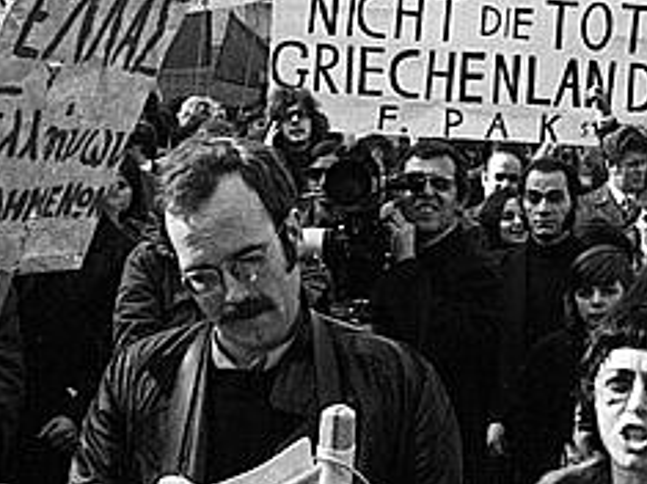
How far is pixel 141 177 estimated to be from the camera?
8.12m

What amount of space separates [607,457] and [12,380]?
2.51 metres

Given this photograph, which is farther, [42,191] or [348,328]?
[42,191]

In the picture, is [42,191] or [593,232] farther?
[593,232]

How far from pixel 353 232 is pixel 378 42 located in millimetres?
2227

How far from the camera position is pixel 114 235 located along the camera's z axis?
23.3ft

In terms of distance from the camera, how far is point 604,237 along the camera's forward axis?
272 inches

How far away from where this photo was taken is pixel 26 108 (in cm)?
445

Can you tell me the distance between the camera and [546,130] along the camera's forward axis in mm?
8872

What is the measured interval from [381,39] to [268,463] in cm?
603

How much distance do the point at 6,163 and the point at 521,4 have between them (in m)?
4.92

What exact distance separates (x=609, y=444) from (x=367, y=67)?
218 inches

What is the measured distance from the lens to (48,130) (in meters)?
4.54

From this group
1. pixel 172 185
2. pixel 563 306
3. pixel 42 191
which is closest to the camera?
pixel 172 185

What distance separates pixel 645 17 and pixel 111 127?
185 inches

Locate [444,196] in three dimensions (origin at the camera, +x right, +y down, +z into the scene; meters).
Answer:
(0.44, -0.17, 6.85)

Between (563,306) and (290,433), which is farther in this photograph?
(563,306)

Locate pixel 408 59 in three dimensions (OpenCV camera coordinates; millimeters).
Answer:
(408, -874, 9022)

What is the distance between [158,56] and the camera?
4.68 m

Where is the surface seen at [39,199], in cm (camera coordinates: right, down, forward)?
(-68, -10, 466)

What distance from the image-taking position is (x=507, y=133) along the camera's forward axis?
889 cm

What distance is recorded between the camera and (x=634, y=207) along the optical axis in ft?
29.8

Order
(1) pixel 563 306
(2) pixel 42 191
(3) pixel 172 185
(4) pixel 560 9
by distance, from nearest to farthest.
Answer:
(3) pixel 172 185 < (2) pixel 42 191 < (1) pixel 563 306 < (4) pixel 560 9
